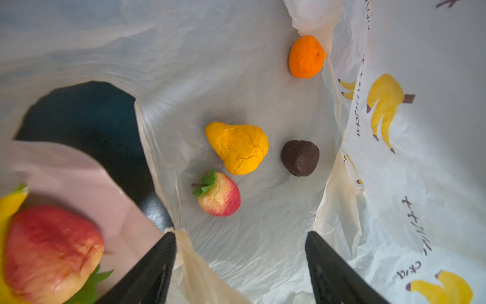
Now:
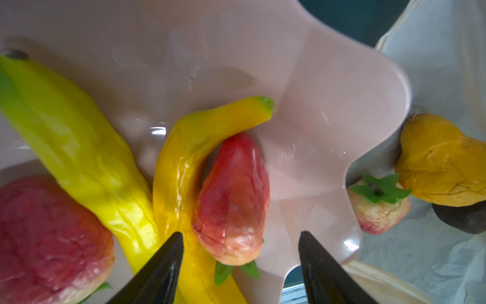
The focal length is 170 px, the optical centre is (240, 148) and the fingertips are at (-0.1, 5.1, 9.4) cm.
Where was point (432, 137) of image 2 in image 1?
[214, 136]
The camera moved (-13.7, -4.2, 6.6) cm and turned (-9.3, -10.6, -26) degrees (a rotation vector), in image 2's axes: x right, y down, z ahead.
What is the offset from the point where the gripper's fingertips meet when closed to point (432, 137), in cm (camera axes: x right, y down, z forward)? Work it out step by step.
Same point in image 1: (214, 136)
Lens distortion: small
Corrected for the turn = (214, 136) rotated by (9.3, 10.6, 26) degrees = (259, 105)
Parallax in x = 259 - 432 = -173 px
Pixels from centre = 259 - 240 = 19 px
Depth = (focal length * move right - pixels from centre * move ahead) / parallax = (170 * (-13.7) - 19 * 6.6) / (-173) = (-2329 - 125.4) / (-173) = -2454.4 / (-173) = 14.2 cm
Right of the camera = (x - centre x) * depth / focal length = (432 - 240) * 14.2 / 170 = 16.0 cm
Down from the camera = (y - centre y) * depth / focal length = (137 - 148) * 14.2 / 170 = -0.9 cm
Offset = (right, down, depth) - fingertips = (16.0, -0.9, 14.2) - (-0.1, 5.1, 9.4) = (16.1, -6.0, 4.8) cm
Would closing now pinch that exact spot? no
